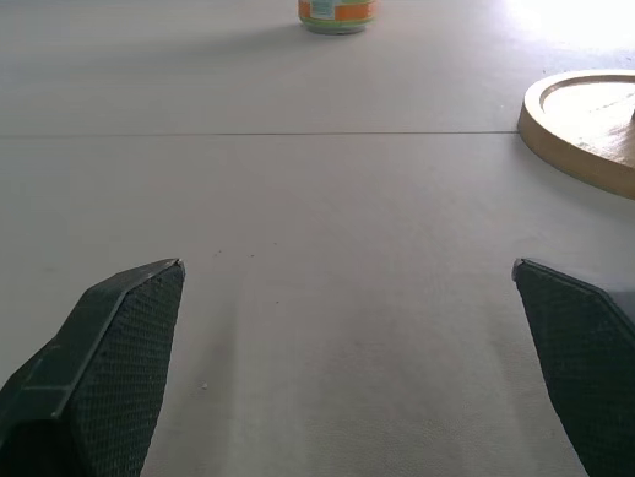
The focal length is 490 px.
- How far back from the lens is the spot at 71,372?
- The camera is 0.060 metres from the spot at 71,372.
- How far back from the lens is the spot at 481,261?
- The camera is 0.174 metres from the spot at 481,261.
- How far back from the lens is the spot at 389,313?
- The camera is 0.154 metres from the spot at 389,313.
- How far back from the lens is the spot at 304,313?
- The camera is 0.155 metres from the spot at 304,313.
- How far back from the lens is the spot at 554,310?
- The camera is 0.087 metres from the spot at 554,310.
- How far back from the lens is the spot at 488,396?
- The camera is 0.129 metres from the spot at 488,396.
